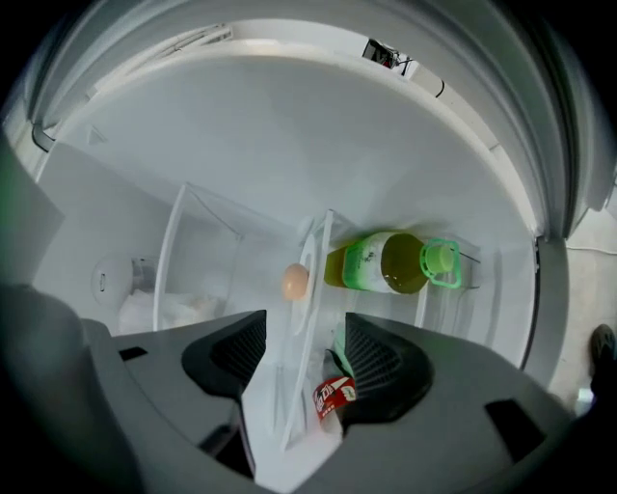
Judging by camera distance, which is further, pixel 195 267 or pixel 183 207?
pixel 195 267

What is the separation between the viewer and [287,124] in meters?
0.078

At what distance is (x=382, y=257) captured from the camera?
174 millimetres

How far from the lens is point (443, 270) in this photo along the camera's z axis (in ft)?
0.403

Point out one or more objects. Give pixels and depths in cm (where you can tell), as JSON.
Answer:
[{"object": "egg", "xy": [295, 281], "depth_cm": 20.6}, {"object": "plate", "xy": [307, 253]}, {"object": "green bottle", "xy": [390, 263], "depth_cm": 16.9}]

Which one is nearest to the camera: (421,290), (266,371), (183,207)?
(183,207)

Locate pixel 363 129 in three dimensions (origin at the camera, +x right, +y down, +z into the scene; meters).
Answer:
(0.034, -0.071, 0.073)

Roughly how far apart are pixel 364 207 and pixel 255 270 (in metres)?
0.366

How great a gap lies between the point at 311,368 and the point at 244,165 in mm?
515

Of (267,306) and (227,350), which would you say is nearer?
(227,350)

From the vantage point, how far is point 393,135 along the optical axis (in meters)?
0.071

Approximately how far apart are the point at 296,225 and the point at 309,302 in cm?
14.7

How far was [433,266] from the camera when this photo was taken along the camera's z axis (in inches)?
5.18

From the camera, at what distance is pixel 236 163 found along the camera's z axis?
0.119 metres

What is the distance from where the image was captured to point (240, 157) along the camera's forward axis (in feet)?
0.364

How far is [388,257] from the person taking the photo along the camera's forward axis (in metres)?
0.172

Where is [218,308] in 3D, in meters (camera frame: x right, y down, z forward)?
(-0.270, 0.187, 0.378)

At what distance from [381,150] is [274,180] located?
104mm
